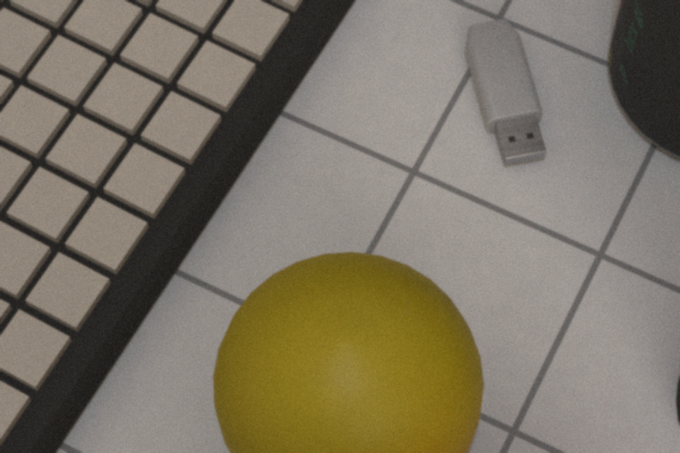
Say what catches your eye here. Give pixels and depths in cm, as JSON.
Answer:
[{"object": "ball", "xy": [348, 363], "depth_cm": 38.9}]

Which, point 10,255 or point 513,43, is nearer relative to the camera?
point 10,255

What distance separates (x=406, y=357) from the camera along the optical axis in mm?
392

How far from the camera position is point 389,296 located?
15.70 inches

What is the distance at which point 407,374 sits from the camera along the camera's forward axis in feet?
1.28

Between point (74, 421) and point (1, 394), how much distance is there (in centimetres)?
2.2

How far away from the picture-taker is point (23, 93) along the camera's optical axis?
0.48 metres

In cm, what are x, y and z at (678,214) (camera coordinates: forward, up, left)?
(47.7, 0.3, -9.5)

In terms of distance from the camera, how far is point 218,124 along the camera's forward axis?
476 millimetres

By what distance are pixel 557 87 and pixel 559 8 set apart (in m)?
0.03

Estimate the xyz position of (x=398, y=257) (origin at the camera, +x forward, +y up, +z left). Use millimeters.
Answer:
(472, -9, -16)

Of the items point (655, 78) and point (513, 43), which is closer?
point (655, 78)

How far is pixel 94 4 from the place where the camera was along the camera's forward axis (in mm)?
490

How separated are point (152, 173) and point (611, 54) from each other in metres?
0.14

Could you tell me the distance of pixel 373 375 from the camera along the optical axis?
0.39m

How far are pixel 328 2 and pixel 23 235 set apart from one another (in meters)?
0.11

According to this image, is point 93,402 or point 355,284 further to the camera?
point 93,402

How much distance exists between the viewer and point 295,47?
48.6cm
